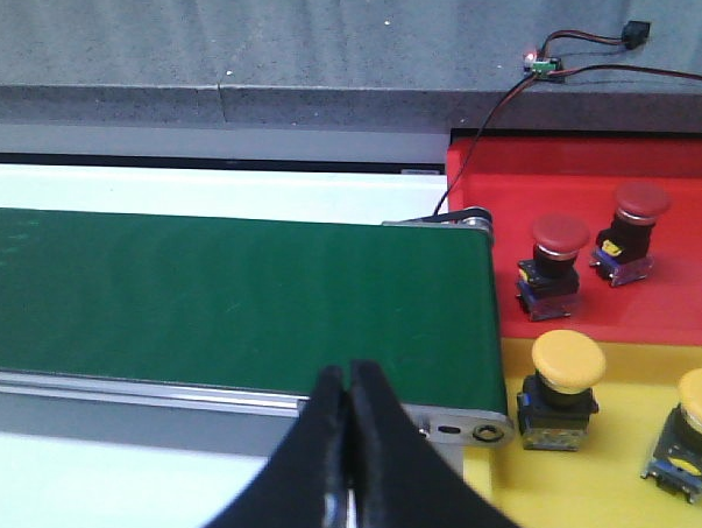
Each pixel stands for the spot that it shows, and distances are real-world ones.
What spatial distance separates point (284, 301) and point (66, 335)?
134 mm

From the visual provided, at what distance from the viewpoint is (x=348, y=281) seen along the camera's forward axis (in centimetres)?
38.2

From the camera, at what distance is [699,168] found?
1.812 ft

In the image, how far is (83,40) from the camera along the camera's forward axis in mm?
636

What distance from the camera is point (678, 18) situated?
62.3 centimetres

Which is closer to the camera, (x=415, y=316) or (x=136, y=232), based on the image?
(x=415, y=316)

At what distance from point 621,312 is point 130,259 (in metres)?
0.36

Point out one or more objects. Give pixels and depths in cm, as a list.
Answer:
- red tray (626, 219): 42.4 cm
- lit red LED (533, 58): 53.5 cm
- yellow tray (603, 477): 34.7 cm

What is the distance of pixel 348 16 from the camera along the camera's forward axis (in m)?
0.66

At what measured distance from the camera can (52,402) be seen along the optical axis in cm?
40.3

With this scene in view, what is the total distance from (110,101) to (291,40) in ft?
0.66

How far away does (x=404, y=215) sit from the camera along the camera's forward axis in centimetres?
54.7

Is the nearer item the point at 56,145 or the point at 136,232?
the point at 136,232

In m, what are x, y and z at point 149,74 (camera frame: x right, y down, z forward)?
(-0.201, -0.190, 0.571)

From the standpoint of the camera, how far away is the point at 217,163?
0.62 meters

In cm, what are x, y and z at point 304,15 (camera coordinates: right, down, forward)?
(-5.5, -29.2, 67.3)

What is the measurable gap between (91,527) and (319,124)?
0.38 metres

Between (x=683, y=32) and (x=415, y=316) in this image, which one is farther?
(x=683, y=32)
